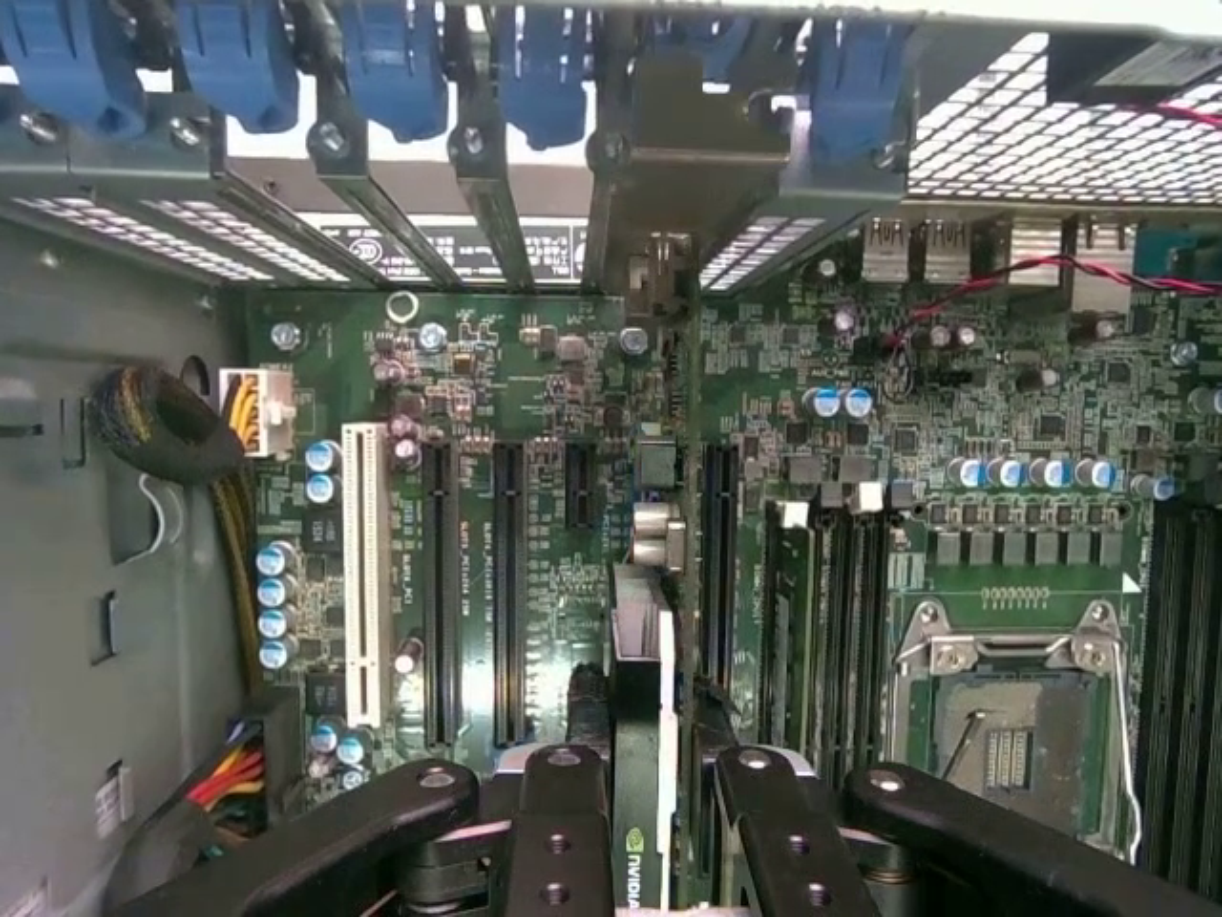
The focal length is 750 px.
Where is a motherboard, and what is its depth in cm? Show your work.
Location: (888, 514)
Endpoints: (260, 501), (1149, 564)
Size in pixels = √((1149 − 260)² + (564 − 501)²) = 891 px
Real size ≈ 27.4 cm
Depth = focal length × real size / size in pixels = 750 × 27.4 / 891 = 23.1 cm
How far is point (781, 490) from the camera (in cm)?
22.7
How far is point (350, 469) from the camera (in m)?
0.208
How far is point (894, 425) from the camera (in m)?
0.227
